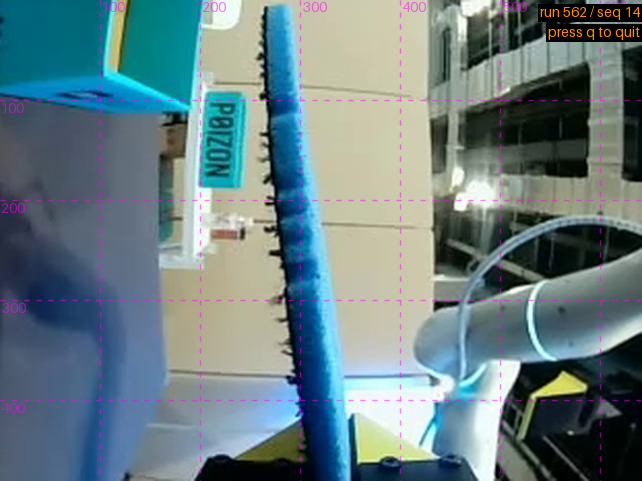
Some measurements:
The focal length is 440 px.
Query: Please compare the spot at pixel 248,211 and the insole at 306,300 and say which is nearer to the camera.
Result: the insole at 306,300
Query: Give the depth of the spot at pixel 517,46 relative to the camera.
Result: Roughly 609cm.
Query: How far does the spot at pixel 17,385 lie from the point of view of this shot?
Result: The camera is 38cm from the spot at pixel 17,385.
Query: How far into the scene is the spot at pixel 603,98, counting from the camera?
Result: It's about 430cm away.
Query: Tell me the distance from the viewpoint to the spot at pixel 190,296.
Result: About 218cm.
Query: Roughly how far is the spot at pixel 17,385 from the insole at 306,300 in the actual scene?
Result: About 48cm apart.
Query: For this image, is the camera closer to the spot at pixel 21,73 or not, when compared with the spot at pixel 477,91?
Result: yes
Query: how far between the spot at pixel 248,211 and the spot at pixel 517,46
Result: Estimated: 604cm.
